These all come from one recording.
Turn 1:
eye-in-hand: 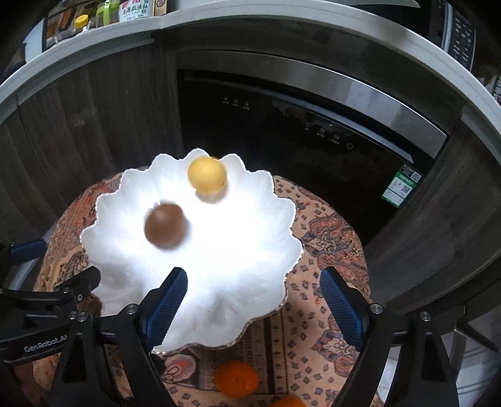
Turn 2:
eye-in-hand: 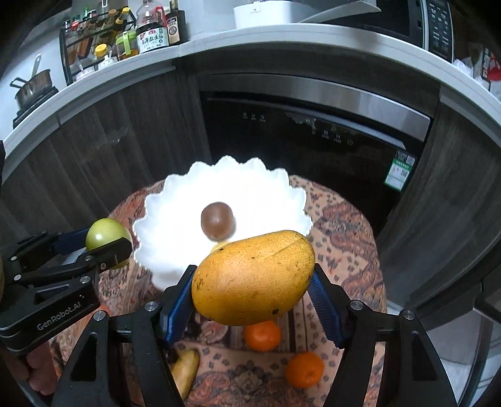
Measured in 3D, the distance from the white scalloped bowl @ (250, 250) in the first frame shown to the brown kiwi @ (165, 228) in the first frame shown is 12 cm.
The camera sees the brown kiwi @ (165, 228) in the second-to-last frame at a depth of 22 cm.
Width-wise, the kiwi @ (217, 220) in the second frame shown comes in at 6 cm.
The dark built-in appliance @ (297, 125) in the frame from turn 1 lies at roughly 32 cm from the camera.
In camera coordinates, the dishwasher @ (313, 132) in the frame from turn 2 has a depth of 38 cm.
